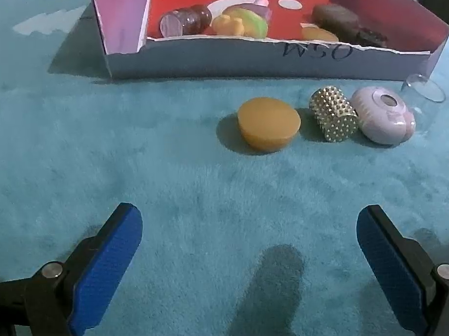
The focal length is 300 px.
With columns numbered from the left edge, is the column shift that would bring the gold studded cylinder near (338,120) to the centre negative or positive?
negative
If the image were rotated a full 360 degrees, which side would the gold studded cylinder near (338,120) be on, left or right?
right
